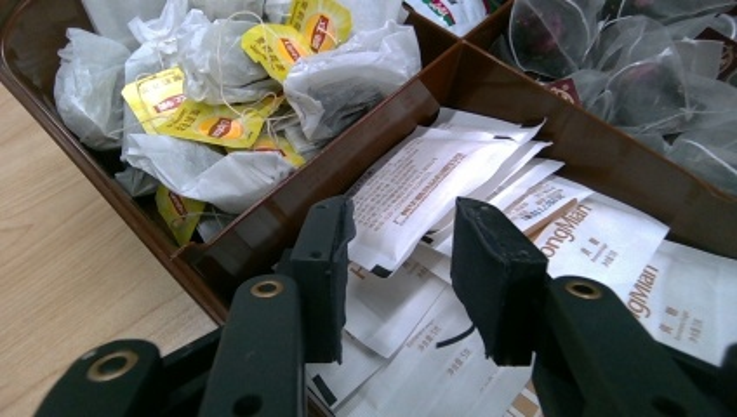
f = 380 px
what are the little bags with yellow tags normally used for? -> they're steeped in hot water to make tea.
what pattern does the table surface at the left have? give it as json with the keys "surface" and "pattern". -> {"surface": "table", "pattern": "wood grain"}
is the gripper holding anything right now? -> no, its jaws look open over the packets and don't seem to be gripping anything.
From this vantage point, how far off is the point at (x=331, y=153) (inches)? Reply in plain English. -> Close to 4.6 inches.
